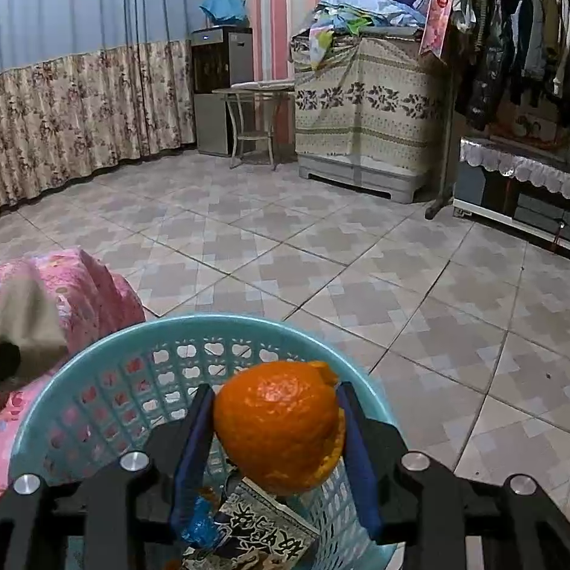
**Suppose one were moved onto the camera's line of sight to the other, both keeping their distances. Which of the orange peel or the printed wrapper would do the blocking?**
the orange peel

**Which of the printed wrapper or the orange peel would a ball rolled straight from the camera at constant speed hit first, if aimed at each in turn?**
the orange peel

